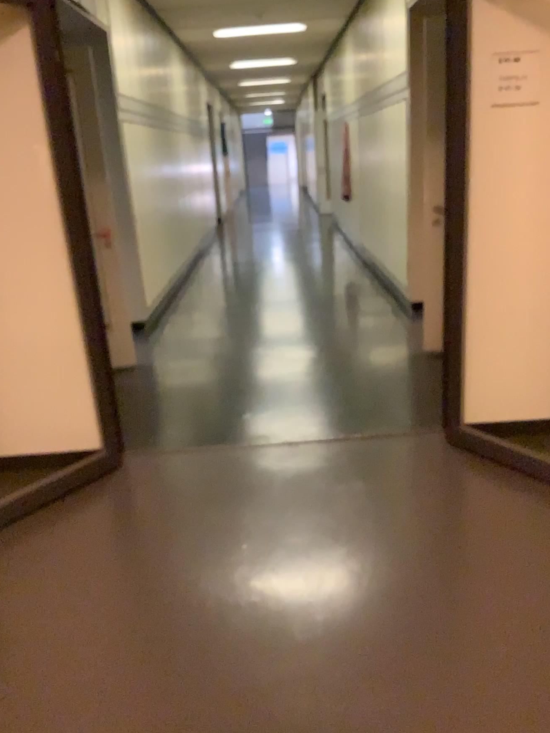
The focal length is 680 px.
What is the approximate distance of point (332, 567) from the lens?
2.47 metres

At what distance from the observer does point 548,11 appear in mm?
2811

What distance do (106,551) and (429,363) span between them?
2627 mm

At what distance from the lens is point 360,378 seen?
171 inches

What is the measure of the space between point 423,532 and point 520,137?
1768 mm

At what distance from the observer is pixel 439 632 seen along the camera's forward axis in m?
2.10

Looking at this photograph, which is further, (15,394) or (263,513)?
(15,394)

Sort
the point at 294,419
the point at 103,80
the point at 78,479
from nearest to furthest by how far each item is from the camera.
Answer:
the point at 78,479 → the point at 294,419 → the point at 103,80

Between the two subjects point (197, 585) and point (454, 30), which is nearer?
point (197, 585)

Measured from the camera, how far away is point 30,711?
6.29 ft

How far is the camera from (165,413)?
13.2 feet

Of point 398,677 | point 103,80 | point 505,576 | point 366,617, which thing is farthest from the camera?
point 103,80

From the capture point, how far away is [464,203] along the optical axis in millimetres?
3052

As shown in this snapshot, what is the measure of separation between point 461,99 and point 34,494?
2554 mm

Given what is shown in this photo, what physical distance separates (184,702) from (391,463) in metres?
1.63

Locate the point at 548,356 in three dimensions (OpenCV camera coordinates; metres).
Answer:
(1.34, -0.05, 3.28)

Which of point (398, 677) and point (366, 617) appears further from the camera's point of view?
point (366, 617)

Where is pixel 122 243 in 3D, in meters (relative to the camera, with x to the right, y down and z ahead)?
(-1.12, -0.90, 4.97)

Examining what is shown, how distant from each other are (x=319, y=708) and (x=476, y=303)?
6.57 feet

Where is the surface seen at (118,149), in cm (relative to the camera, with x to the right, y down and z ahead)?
(-114, -158, 494)

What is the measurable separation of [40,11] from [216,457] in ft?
7.02

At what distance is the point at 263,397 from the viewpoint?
164 inches

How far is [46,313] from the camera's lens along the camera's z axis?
10.5 feet
